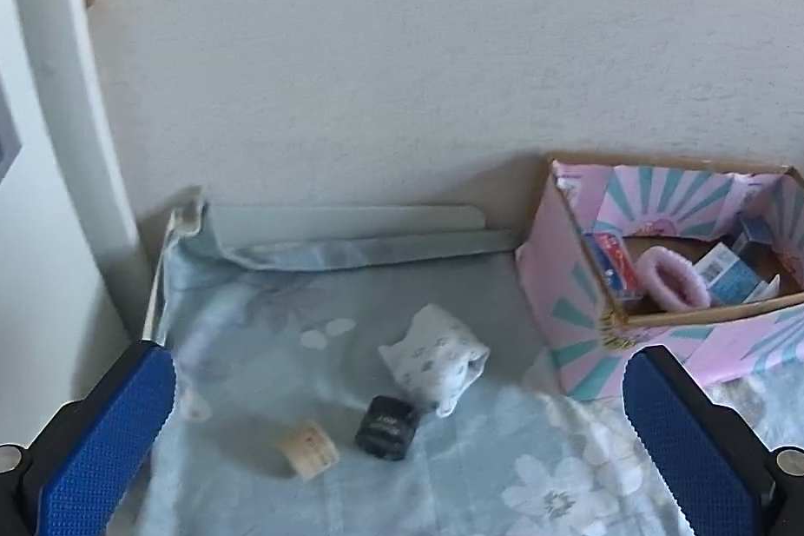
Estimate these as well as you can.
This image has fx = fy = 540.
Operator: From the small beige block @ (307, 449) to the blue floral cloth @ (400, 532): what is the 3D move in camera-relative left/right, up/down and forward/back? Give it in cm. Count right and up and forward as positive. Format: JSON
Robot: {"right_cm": 6.3, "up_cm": -5.0, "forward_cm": -2.8}
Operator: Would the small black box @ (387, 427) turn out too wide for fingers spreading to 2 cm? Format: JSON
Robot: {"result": true}
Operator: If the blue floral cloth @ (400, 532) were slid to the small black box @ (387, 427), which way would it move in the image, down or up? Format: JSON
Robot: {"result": "up"}
